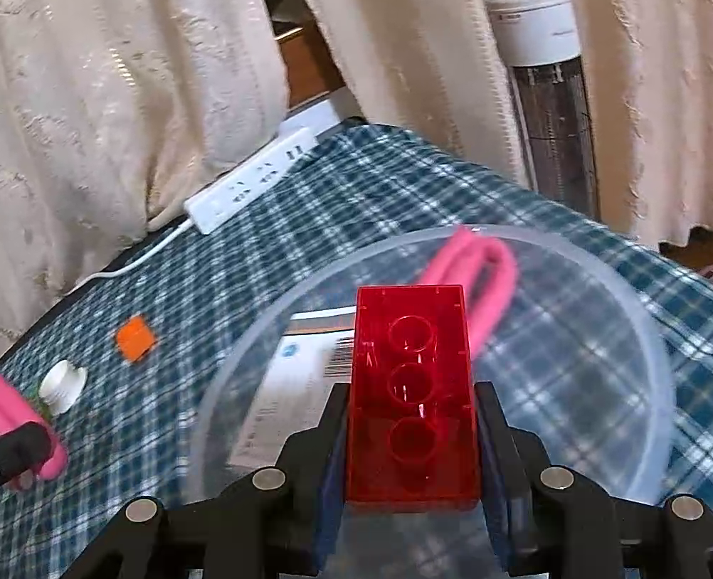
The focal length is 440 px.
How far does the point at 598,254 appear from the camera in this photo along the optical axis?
0.752ft

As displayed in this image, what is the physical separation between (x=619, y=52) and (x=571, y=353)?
68.7cm

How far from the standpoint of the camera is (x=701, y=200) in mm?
929

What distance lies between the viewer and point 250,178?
514 millimetres

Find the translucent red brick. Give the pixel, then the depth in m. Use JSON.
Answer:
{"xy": [412, 407], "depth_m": 0.105}

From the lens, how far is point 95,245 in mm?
565

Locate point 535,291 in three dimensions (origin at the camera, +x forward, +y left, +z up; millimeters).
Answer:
(227, -98, -2)

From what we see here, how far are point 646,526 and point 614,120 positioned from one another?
843 mm

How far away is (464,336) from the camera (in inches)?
4.64

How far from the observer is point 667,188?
0.874 meters

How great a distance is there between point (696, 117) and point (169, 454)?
3.902 ft

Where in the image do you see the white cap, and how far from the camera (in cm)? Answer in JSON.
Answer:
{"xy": [61, 386], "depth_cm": 35.9}

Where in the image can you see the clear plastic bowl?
(657,350)

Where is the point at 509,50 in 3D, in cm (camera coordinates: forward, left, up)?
(48.8, -19.1, 31.5)

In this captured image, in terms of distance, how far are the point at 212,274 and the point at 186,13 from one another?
27.7 cm

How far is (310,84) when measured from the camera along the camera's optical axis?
23.15 inches

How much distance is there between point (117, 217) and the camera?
518mm

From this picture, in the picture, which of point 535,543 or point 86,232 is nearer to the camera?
point 535,543

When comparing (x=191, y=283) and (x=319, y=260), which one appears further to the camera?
(x=191, y=283)

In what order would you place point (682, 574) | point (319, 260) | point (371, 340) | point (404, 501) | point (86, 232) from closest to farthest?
1. point (682, 574)
2. point (404, 501)
3. point (371, 340)
4. point (319, 260)
5. point (86, 232)
